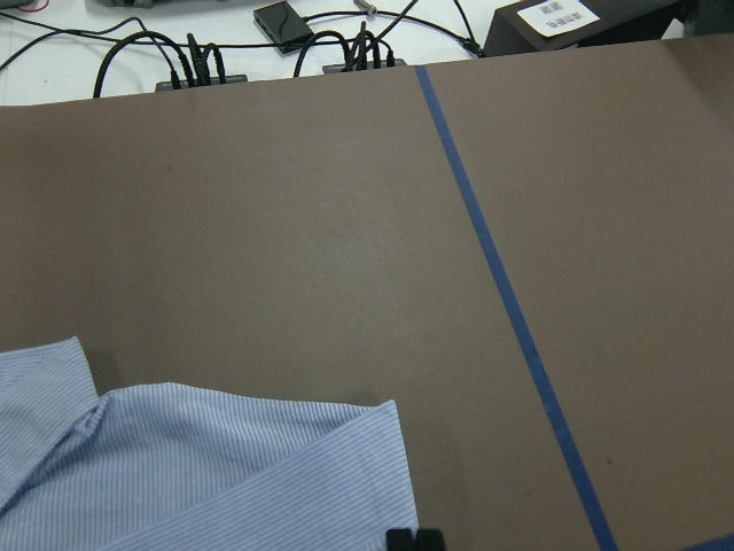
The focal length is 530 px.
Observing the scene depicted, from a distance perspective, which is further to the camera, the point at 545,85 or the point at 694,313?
the point at 545,85

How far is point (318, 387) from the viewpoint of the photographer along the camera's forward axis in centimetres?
31.8

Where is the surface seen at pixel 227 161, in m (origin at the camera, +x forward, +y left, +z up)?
(0.397, 0.105, 0.084)

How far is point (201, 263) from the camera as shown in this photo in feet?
1.154

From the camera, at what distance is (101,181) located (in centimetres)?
37.8

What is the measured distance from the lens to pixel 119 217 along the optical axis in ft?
1.196

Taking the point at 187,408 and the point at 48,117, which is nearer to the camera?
the point at 187,408

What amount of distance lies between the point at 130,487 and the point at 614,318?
1.034 ft

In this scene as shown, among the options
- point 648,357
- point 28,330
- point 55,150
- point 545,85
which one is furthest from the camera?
point 545,85

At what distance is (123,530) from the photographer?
27.3 centimetres

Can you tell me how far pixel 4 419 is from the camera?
0.294 meters

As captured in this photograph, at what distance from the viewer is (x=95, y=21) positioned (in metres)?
0.611

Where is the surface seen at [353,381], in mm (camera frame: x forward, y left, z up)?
(323, 9, -66)

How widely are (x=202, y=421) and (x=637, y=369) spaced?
27.1 cm

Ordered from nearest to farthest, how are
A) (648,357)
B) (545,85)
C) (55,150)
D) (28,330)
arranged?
(28,330)
(648,357)
(55,150)
(545,85)

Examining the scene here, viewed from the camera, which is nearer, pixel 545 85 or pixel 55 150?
pixel 55 150

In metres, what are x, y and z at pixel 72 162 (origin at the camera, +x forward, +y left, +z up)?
(0.384, 0.214, 0.081)

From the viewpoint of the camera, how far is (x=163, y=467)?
11.40 inches

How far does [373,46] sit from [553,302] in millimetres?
322

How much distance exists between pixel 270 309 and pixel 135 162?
0.158 metres

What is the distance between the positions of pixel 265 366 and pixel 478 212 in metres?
0.190

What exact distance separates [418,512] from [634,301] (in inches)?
8.17

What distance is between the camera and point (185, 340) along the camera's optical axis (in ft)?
1.068
